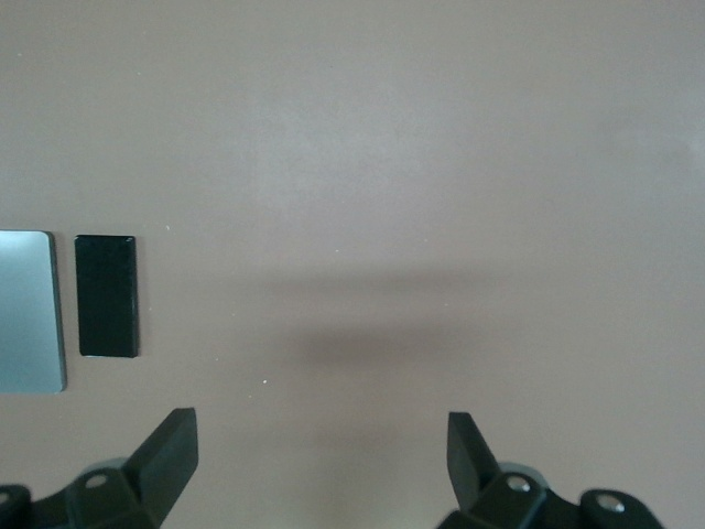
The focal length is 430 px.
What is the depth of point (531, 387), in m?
0.568
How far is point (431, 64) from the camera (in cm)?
50.8
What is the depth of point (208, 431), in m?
0.571
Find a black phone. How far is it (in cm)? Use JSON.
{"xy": [107, 294], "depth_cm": 53.6}
